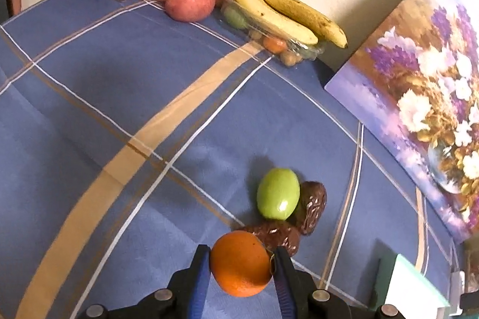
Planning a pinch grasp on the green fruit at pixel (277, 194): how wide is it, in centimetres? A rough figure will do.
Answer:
4 cm
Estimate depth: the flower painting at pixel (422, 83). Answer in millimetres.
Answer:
271 mm
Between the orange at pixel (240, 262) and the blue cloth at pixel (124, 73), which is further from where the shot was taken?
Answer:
The blue cloth
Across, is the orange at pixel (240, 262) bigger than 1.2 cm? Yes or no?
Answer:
Yes
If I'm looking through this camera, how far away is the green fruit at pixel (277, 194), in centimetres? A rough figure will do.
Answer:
20 cm
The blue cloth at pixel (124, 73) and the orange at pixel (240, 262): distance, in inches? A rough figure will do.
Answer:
9 in
